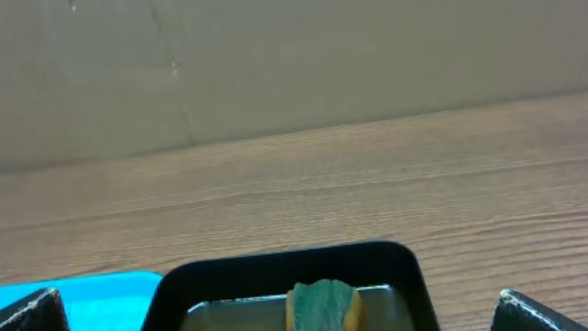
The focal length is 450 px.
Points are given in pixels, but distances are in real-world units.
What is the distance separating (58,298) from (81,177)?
57.9 cm

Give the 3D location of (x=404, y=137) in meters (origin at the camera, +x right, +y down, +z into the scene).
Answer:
(0.137, -0.036, 0.561)

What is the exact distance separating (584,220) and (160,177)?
46.1 cm

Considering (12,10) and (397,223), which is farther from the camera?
(12,10)

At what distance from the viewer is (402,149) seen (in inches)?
21.14

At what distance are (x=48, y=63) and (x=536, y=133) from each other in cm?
62.7

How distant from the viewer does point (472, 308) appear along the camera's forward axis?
317 millimetres

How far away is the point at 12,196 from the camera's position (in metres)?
0.597

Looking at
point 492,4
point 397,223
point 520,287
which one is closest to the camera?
point 520,287

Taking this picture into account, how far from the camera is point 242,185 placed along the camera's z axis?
52.2 cm

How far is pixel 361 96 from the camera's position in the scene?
60.6 cm

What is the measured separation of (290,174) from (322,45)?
0.175 m

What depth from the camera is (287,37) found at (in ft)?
1.851

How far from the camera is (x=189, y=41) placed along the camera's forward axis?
0.568 metres

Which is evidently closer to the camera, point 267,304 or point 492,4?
point 267,304

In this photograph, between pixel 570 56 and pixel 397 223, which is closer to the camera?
pixel 397 223

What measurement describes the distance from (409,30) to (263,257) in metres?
0.366

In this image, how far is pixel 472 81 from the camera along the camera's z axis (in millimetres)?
592

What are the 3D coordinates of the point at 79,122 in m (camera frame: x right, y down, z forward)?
(-0.313, -0.063, 0.634)

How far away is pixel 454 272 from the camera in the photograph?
350mm

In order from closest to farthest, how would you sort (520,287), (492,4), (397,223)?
(520,287), (397,223), (492,4)

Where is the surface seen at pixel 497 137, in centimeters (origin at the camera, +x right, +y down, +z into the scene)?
(23.6, -3.3, 52.4)

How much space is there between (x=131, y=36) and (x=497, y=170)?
1.530 ft
